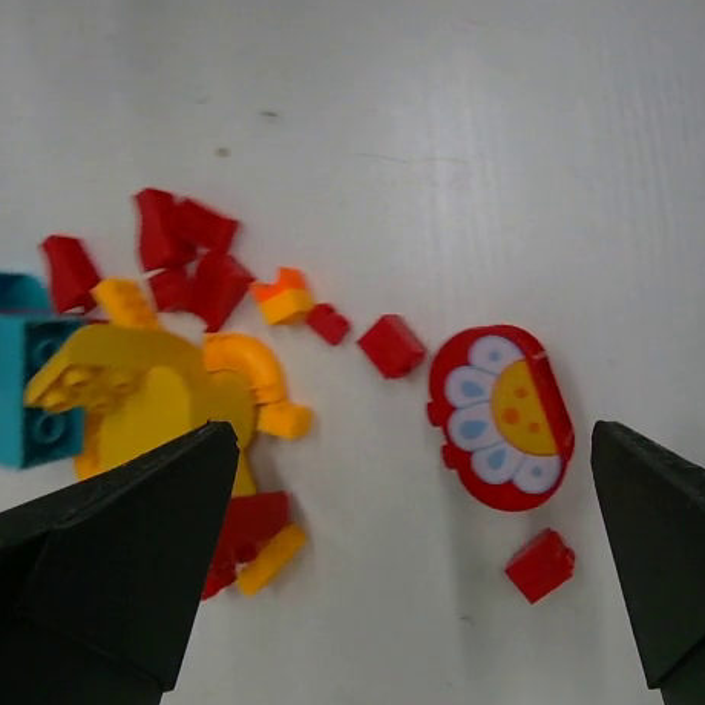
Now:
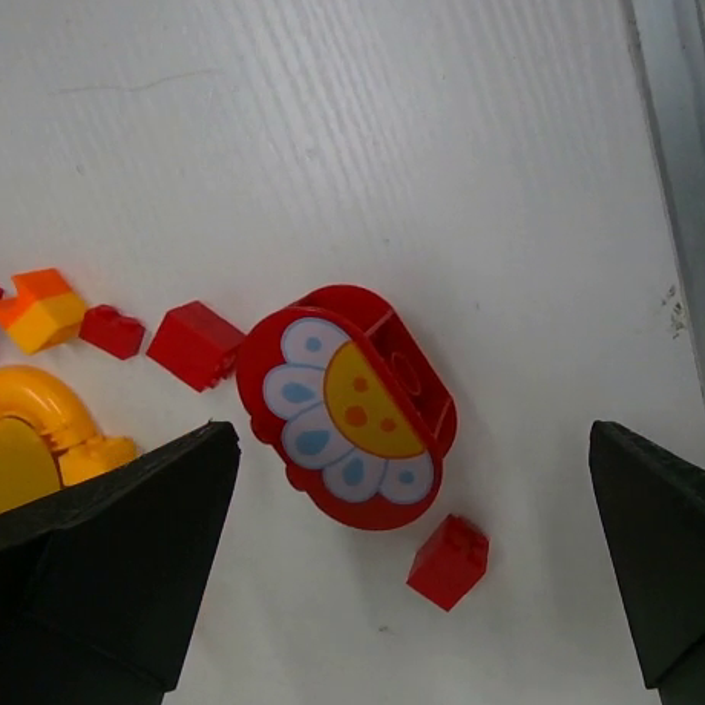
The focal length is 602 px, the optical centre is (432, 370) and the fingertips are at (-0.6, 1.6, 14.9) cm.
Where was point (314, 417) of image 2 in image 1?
[479, 410]
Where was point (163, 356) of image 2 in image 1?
[369, 347]
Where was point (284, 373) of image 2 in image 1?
[466, 372]
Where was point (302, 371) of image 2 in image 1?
[481, 373]
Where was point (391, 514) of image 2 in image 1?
[517, 498]
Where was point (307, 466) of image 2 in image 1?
[462, 448]
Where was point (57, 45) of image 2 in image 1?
[360, 124]
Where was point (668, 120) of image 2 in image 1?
out of view
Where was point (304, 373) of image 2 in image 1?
[481, 375]
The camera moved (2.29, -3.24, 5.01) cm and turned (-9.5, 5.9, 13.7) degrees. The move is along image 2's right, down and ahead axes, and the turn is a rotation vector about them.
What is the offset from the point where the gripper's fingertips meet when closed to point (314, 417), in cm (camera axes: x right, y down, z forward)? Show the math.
In image 1: (479, 410)
Lens distortion: small
With the camera's turn undone = (479, 410) rotated by (9.5, -5.9, -13.7) degrees = (414, 306)
Parallax in y = 306 - 417 = -111 px
Pixels from centre = 306 - 370 = -64 px
Depth = (focal length × move down - pixels from centre × move ahead) / parallax = (602 × (-3.24) - (-64) × 5.01) / (-111) = (-1950.48 - (-320.64)) / (-111) = -1629.84 / (-111) = 14.7 cm
Right of the camera = (x - centre x) × depth / focal length = (314 - 432) × 14.7 / 602 = -2.9 cm
Down from the camera = (y - centre y) × depth / focal length = (417 - 370) × 14.7 / 602 = 1.1 cm
From the fingertips = (right, down, depth) - fingertips = (-2.9, 1.1, 14.7) - (-0.6, 1.6, 14.9) = (-2.3, -0.5, -0.2) cm
Would closing now pinch that exact spot? maybe
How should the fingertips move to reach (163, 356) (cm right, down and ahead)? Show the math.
In image 1: (369, 347)
Lens distortion: small
With the camera's turn undone = (369, 347) rotated by (9.5, -5.9, -13.7) degrees = (288, 269)
Parallax in x = 288 - 163 = 125 px
Pixels from centre = 288 - 432 = -144 px
Depth = (focal length × move right - pixels from centre × move ahead) / parallax = (602 × 2.29 - (-144) × 5.01) / 125 = (1378.58 - (-721.44)) / 125 = 2100.02 / 125 = 16.8 cm
Right of the camera = (x - centre x) × depth / focal length = (163 - 432) × 16.8 / 602 = -7.5 cm
Down from the camera = (y - centre y) × depth / focal length = (356 - 370) × 16.8 / 602 = -0.4 cm
From the fingertips = (right, down, depth) - fingertips = (-7.5, -0.4, 16.8) - (-0.6, 1.6, 14.9) = (-6.9, -2.0, 1.9) cm
Would closing now pinch that exact spot? no
